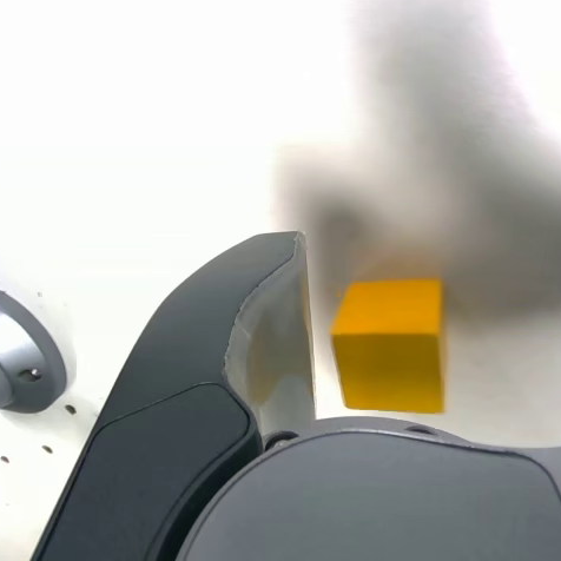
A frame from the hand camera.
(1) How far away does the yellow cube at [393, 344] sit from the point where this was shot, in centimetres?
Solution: 17.0 cm
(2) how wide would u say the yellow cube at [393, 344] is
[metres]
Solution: 0.040 m
